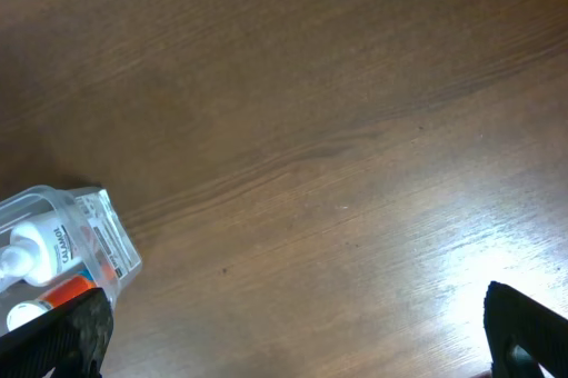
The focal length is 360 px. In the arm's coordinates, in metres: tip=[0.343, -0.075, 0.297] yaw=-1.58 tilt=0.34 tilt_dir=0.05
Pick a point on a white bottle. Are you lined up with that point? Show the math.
White bottle: pixel (38, 256)
Where the gripper would land: (291, 183)
Offset right in the picture ≈ -0.218 m
Offset up in the picture ≈ -0.053 m
Picture right, in the arm's axes = (cos(yaw), sin(yaw)) = (cos(-1.58), sin(-1.58)) = (-0.009, -1.000)
Picture up, in the arm's axes = (-sin(yaw), cos(yaw)) = (1.000, -0.009)
Move = offset right × picture right + offset up × picture up = -0.218 × (-0.009, -1.000) + (-0.053) × (1.000, -0.009) = (-0.051, 0.218) m
Target = tip + move = (0.343, -0.075) + (-0.051, 0.218) = (0.292, 0.143) m
Length of the move = √((-0.051)² + 0.218²) = 0.224 m
Lined up (within 0.02 m)? 0.224 ≥ 0.02, so no
